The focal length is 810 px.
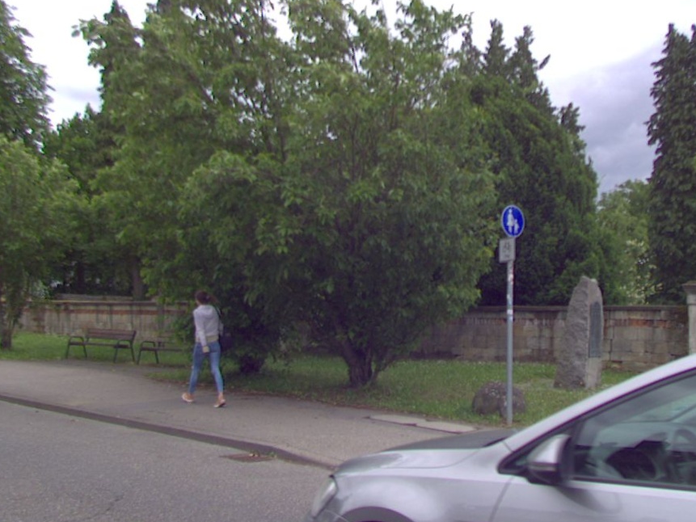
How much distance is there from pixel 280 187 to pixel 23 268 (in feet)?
47.3

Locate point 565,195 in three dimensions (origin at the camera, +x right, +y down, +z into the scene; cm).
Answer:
(514, -149, 1876)

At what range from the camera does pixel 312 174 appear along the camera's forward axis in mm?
11181

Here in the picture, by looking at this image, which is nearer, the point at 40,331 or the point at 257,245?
the point at 257,245

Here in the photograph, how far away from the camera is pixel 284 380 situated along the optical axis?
640 inches

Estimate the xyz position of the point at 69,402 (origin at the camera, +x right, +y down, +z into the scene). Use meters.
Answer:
(-4.82, 2.41, 14.31)

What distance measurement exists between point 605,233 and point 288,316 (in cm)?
965

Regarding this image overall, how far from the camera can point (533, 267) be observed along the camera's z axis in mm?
18390

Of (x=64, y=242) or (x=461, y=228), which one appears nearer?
(x=461, y=228)

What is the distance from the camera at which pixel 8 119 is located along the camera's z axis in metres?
40.0

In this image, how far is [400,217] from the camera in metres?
11.7

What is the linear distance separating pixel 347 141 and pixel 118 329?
19.5m

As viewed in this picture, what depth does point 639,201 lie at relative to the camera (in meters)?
65.0

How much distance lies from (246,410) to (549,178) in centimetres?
969

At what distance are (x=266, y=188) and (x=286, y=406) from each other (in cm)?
367

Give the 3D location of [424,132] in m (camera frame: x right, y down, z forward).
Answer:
(1.36, -2.17, 14.10)

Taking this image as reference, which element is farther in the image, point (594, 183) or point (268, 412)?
point (594, 183)

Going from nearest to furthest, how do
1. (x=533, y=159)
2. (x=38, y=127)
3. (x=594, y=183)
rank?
1. (x=533, y=159)
2. (x=594, y=183)
3. (x=38, y=127)

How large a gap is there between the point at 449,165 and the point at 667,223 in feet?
139

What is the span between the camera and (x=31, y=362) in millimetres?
23894

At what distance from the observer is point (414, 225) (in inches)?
474

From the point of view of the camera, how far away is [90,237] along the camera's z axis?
22.8 m

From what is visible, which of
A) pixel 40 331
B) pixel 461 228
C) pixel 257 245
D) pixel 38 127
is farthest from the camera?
pixel 38 127
